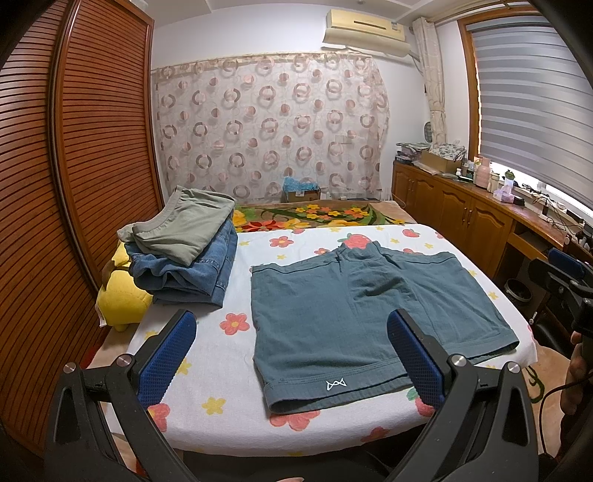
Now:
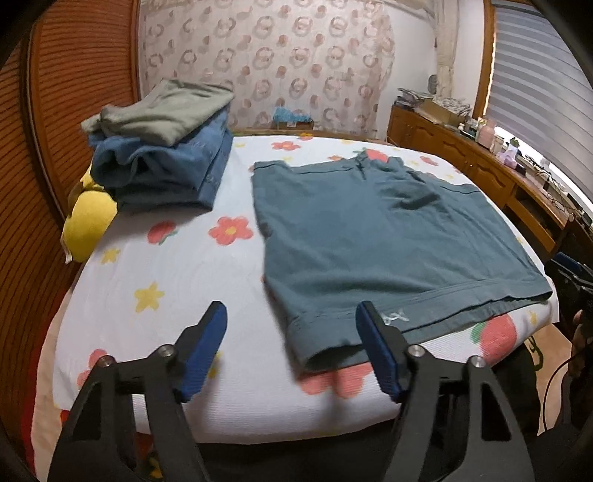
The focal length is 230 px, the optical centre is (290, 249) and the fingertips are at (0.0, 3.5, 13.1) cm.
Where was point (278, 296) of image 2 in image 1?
[260, 369]
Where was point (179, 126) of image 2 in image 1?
[193, 249]
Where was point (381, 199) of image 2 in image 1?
[350, 290]
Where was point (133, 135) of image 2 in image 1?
[161, 254]
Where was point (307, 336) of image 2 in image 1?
[271, 393]
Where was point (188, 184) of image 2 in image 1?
[203, 291]
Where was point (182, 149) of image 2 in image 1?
[197, 267]
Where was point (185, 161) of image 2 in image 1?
[200, 276]
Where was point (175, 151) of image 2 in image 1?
[192, 269]
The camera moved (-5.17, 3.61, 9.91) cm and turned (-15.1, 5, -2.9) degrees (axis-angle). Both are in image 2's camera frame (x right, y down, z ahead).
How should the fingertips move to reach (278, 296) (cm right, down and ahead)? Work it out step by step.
Same point in image 1: (260, 369)
Lens distortion: too large to triangulate
Depth ≈ 15.8 cm
Right of the camera = (x − centre x) × depth / focal length = (278 − 290) × 15.8 / 230 = -0.8 cm
Down from the camera = (y − centre y) × depth / focal length = (296 − 249) × 15.8 / 230 = 3.2 cm
From the fingertips = (right, down, depth) − fingertips = (-0.8, 3.2, 15.8) − (0.0, 3.5, 13.1) = (-0.8, -0.3, 2.7) cm
Is that point where the fingertips would close? no
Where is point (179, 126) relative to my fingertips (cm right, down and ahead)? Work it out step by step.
Same point in image 1: (193, 249)
Lens distortion: too large to triangulate
Depth ≈ 18.7 cm
Right of the camera ≈ -11.1 cm
Down from the camera ≈ -12.3 cm
From the fingertips = (right, down, depth) − fingertips = (-11.1, -12.3, 18.7) − (0.0, 3.5, 13.1) = (-11.1, -15.8, 5.6) cm
Is that point where the fingertips would close? no
